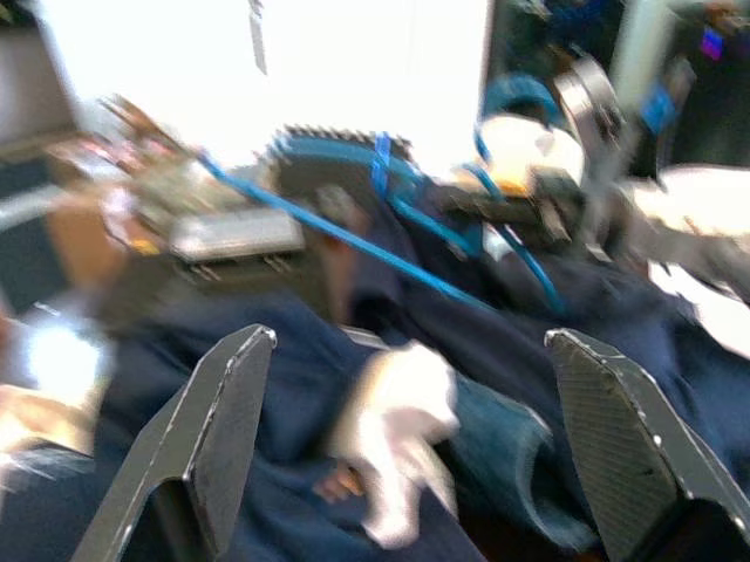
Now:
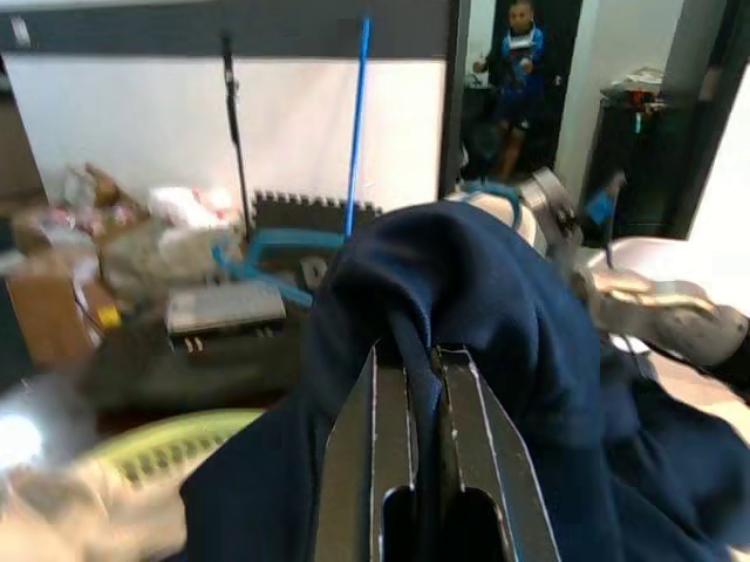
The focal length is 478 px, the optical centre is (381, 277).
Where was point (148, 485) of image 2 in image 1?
hidden
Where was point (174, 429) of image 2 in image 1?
hidden
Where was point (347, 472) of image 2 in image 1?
on the gripper
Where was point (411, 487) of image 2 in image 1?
on the gripper
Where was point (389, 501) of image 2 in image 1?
on the gripper
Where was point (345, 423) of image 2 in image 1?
on the gripper
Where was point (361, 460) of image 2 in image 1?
on the gripper
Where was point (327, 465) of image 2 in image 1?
on the gripper
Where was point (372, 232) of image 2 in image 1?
on the gripper
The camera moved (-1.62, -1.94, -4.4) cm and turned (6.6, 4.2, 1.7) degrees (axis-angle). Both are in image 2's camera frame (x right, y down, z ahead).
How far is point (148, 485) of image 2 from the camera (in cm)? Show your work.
In image 1: hidden, so can't triangulate
Depth by eye ≈ 37.5 cm
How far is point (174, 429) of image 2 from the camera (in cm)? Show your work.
In image 1: hidden, so can't triangulate
Depth by eye ≈ 40.1 cm
